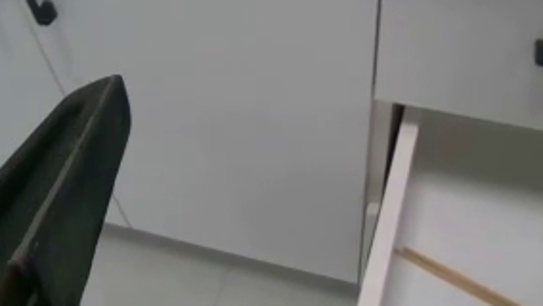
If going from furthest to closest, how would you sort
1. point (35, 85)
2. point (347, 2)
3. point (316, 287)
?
point (316, 287) → point (35, 85) → point (347, 2)

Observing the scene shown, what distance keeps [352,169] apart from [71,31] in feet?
1.134

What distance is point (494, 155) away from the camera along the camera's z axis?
0.804 metres

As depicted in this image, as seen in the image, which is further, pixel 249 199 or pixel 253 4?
pixel 249 199

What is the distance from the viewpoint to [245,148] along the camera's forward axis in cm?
76.0

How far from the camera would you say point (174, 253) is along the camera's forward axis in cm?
110.2

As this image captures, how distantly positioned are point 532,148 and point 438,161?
0.420 feet

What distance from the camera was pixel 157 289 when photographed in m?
1.072

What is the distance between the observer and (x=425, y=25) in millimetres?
536

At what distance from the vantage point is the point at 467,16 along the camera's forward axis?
514 millimetres

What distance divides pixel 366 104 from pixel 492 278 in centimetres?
25.6

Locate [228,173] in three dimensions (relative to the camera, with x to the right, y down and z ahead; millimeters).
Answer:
(-58, 25, 814)

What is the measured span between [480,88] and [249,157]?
305 mm

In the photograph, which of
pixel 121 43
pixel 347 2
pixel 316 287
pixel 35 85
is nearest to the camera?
pixel 347 2

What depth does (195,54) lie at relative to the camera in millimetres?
650

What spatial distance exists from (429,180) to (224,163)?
259 millimetres

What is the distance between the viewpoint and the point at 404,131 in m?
0.667

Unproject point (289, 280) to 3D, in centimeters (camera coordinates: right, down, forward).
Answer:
(2.7, 21.1, 105.9)

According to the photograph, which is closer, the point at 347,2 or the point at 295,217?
the point at 347,2

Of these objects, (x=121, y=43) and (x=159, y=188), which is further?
(x=159, y=188)

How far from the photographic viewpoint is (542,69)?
53.7 centimetres

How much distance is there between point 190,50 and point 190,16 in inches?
1.88

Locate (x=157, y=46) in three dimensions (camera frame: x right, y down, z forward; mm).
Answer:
(-120, -110, 656)
